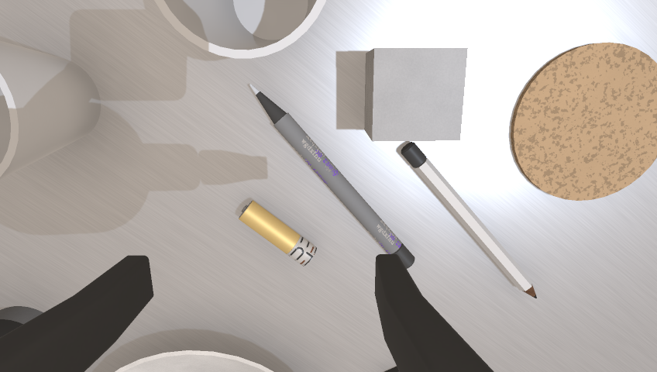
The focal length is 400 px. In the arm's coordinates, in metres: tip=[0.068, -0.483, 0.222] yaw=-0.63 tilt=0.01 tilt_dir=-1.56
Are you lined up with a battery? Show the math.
Battery: at (277, 233)
Where the gripper would land: (298, 166)
Gap right in the image: about -0.012 m
Gap up in the image: about -0.037 m
Image right, in the arm's axes = (cos(yaw), sin(yaw)) = (cos(-0.63), sin(-0.63)) = (0.808, -0.589)
Image up, in the arm's axes = (-sin(yaw), cos(yaw)) = (0.589, 0.808)
Move = gap right * image right + gap up * image up = -0.012 * (0.808, -0.589) + (-0.037) * (0.589, 0.808) = (-0.031, -0.023) m
Goal = tip + move = (0.068, -0.483) + (-0.031, -0.023) = (0.037, -0.506) m
Distance to move = sqrt((-0.031)^2 + (-0.023)^2) = 0.039 m
Lined up (within 0.02 m)? 0.039 >= 0.02, so no
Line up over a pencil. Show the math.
Pencil: at (467, 217)
Where the gripper would land: (298, 166)
Gap right in the image: about 0.102 m
Gap up in the image: about -0.030 m
Image right, in the arm's axes = (cos(yaw), sin(yaw)) = (cos(-0.63), sin(-0.63)) = (0.808, -0.589)
Image up, in the arm's axes = (-sin(yaw), cos(yaw)) = (0.589, 0.808)
Move = gap right * image right + gap up * image up = 0.102 * (0.808, -0.589) + (-0.030) * (0.589, 0.808) = (0.065, -0.084) m
Goal = tip + move = (0.068, -0.483) + (0.065, -0.084) = (0.133, -0.567) m
Distance to move = sqrt(0.065^2 + (-0.084)^2) = 0.106 m
Lined up before the move (within 0.02 m)? 0.106 >= 0.02, so no
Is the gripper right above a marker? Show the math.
Marker: at (334, 179)
Where the gripper would land: (298, 166)
Gap right in the image: about 0.022 m
Gap up in the image: about -0.005 m
Image right, in the arm's axes = (cos(yaw), sin(yaw)) = (cos(-0.63), sin(-0.63)) = (0.808, -0.589)
Image up, in the arm's axes = (-sin(yaw), cos(yaw)) = (0.589, 0.808)
Move = gap right * image right + gap up * image up = 0.022 * (0.808, -0.589) + (-0.005) * (0.589, 0.808) = (0.015, -0.017) m
Goal = tip + move = (0.068, -0.483) + (0.015, -0.017) = (0.083, -0.500) m
Distance to move = sqrt(0.015^2 + (-0.017)^2) = 0.023 m
Lined up (within 0.02 m)? 0.023 >= 0.02, so no
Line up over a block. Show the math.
Block: at (414, 94)
Where the gripper would land: (298, 166)
Gap right in the image: about 0.059 m
Gap up in the image: about 0.044 m
Image right, in the arm's axes = (cos(yaw), sin(yaw)) = (cos(-0.63), sin(-0.63)) = (0.808, -0.589)
Image up, in the arm's axes = (-sin(yaw), cos(yaw)) = (0.589, 0.808)
Move = gap right * image right + gap up * image up = 0.059 * (0.808, -0.589) + 0.044 * (0.589, 0.808) = (0.074, 0.001) m
Goal = tip + move = (0.068, -0.483) + (0.074, 0.001) = (0.142, -0.482) m
Distance to move = sqrt(0.074^2 + 0.001^2) = 0.074 m
Lined up before the move (within 0.02 m)? 0.074 >= 0.02, so no
